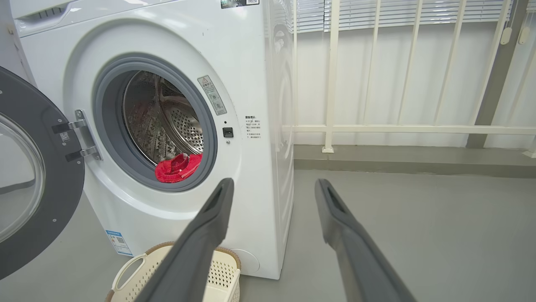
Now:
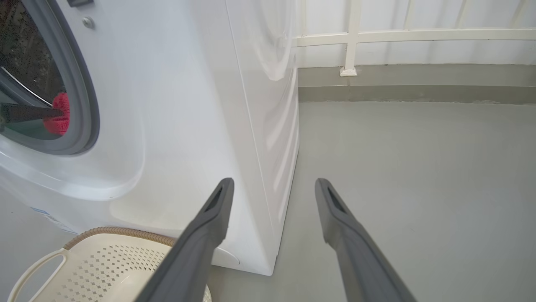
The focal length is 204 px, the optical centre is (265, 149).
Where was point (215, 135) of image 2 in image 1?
[266, 182]
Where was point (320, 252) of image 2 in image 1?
[309, 269]
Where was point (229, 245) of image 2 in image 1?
[256, 248]
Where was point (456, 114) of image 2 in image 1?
[405, 182]
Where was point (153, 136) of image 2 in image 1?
[240, 182]
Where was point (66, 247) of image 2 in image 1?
[147, 253]
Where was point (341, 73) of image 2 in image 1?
[323, 150]
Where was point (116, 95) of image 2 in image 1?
[225, 165]
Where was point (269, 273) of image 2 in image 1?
[278, 278]
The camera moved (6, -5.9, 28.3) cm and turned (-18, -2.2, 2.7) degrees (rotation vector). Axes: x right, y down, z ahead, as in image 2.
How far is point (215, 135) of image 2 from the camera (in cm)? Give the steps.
Same point in image 1: (266, 182)
Lens distortion: small
With the camera's turn undone = (266, 182) rotated by (18, 2.2, -2.7) degrees = (274, 117)
Disparity in x = 274 − 215 = 59 px
Pixels from centre = 274 − 265 = 9 px
Depth = (focal length × move right − pixels from centre × move ahead) ÷ disparity = (204 × 6 − 9 × 28.3) ÷ 59 = (1224 − 254.7) ÷ 59 = 969.3 ÷ 59 = 16.4 cm
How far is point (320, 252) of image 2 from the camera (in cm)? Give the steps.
Same point in image 1: (309, 269)
Lens distortion: small
With the camera's turn undone = (309, 269) rotated by (18, 2.2, -2.7) degrees = (315, 193)
Disparity in y = 193 − 252 = -59 px
Pixels from centre = 193 − 149 = 44 px
Depth = (focal length × move down − pixels from centre × move ahead) ÷ disparity = (204 × (-5.9) − 44 × 28.3) ÷ (-59) = (-1203.6 − 1245.2) ÷ (-59) = -2448.8 ÷ (-59) = 41.5 cm
